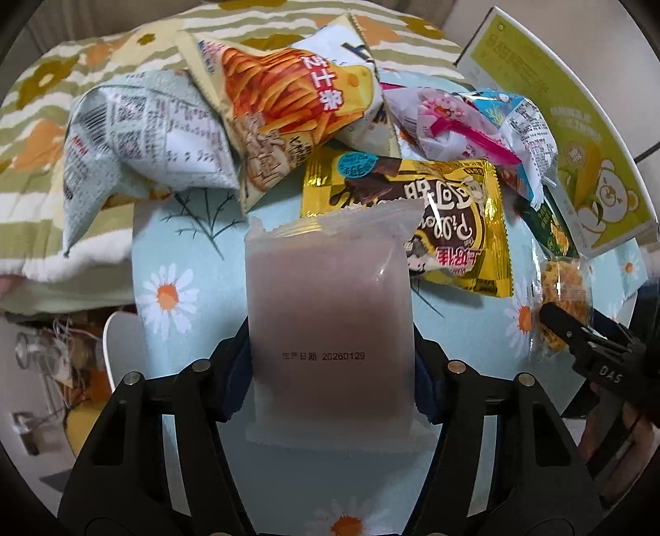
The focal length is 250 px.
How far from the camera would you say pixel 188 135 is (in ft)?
0.296

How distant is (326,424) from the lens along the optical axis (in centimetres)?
7.8

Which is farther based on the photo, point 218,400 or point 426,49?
point 426,49

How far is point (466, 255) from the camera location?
11.0cm

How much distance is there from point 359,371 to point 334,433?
2.8 cm

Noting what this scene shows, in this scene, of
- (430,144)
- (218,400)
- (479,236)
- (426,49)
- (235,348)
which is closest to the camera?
(218,400)

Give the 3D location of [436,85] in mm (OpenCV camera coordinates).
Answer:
(126, -197, 234)

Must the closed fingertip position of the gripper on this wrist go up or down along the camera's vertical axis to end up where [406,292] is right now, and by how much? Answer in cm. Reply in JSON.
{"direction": "up", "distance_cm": 2.0}

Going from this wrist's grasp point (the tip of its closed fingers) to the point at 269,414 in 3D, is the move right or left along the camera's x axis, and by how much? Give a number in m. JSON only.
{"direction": "left", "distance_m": 0.023}

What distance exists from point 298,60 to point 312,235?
87 millimetres

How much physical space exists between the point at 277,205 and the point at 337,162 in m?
0.041

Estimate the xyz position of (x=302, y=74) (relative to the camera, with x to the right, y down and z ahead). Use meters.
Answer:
(-0.013, -0.083, 0.097)

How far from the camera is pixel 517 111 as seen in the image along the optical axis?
0.151 meters

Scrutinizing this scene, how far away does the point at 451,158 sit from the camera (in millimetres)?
171

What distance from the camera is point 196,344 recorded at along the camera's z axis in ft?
0.362

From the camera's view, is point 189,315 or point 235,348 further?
point 189,315

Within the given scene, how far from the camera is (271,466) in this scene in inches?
3.75

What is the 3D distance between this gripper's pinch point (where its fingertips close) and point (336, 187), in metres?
0.069

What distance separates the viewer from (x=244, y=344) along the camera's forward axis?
0.289 ft

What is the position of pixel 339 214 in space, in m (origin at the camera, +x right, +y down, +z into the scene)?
(0.004, -0.015, 0.099)

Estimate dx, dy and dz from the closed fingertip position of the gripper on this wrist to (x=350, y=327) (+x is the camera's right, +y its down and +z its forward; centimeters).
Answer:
(0.7, -0.9, -4.7)

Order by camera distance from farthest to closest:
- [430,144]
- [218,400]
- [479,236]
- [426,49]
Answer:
[426,49] → [430,144] → [479,236] → [218,400]

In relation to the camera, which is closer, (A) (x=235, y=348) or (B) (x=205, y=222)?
(A) (x=235, y=348)

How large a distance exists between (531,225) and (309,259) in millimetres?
219

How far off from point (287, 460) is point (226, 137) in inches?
6.71

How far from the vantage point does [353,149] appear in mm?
140

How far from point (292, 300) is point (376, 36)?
901 mm
